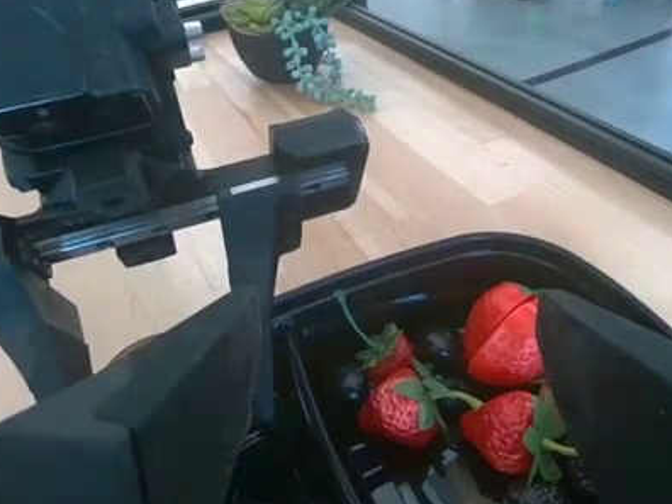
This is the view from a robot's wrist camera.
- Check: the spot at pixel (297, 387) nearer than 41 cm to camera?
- yes
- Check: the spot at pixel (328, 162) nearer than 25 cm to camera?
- yes
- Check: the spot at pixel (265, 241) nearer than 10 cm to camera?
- no
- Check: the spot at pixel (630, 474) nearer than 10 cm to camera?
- yes
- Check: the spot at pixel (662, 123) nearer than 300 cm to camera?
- yes
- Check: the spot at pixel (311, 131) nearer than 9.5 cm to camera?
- no
